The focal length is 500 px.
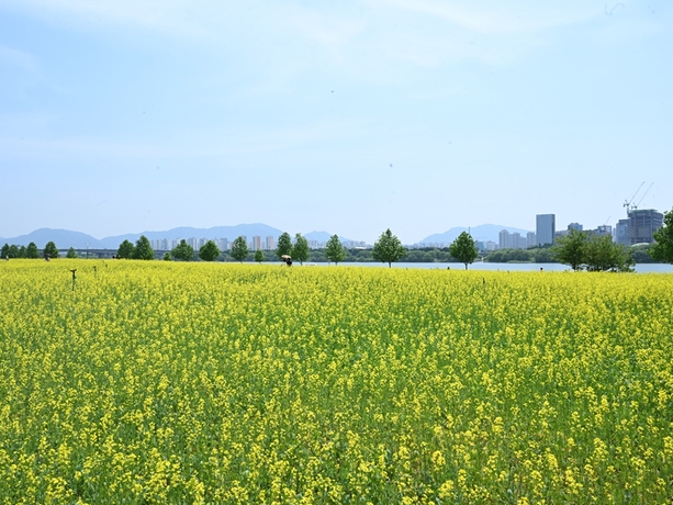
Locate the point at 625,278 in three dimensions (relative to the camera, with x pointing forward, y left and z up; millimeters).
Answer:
(31363, -17989, -1618)

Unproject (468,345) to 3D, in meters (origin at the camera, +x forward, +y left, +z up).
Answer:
(14.40, -3.79, -2.68)

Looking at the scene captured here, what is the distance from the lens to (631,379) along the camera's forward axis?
11221mm

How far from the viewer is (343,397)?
9763 millimetres

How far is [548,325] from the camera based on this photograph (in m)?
17.0

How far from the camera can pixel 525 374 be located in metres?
11.5

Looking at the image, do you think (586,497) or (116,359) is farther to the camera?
(116,359)

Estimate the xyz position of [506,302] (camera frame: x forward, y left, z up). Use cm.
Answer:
(2093, -711, -210)

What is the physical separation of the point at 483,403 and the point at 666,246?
4857cm

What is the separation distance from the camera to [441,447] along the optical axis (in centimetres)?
790

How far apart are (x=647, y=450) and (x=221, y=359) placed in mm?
9211

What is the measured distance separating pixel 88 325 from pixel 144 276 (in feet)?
54.3

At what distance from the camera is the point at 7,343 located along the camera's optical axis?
13891mm

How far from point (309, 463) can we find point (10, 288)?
24948 mm

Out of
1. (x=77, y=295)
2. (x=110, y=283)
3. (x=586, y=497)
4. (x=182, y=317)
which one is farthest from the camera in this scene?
(x=110, y=283)

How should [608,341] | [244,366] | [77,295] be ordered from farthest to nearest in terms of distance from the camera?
[77,295] → [608,341] → [244,366]

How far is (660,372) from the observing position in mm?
11028

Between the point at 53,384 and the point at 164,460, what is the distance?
5.29 meters

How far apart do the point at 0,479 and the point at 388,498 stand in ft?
17.6

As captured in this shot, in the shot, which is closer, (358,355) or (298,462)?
(298,462)

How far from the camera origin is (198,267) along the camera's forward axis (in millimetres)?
43598

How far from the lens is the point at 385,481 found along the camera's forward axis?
23.5 ft

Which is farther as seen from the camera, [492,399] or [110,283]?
[110,283]
